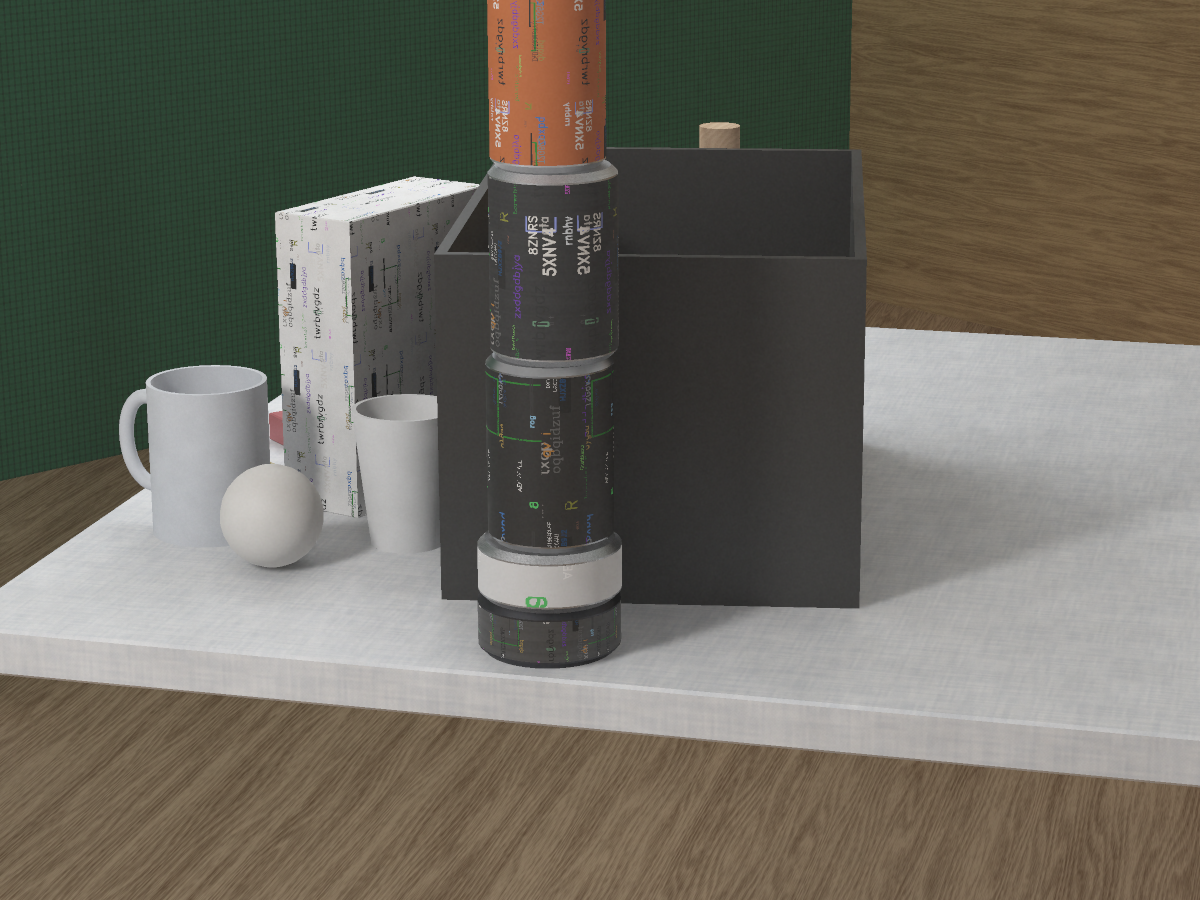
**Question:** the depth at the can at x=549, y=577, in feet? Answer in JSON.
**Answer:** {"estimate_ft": 5.3}

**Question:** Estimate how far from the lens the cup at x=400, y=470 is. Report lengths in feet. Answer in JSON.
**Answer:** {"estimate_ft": 6.0}

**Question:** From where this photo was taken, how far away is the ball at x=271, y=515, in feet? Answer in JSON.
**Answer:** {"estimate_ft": 5.9}

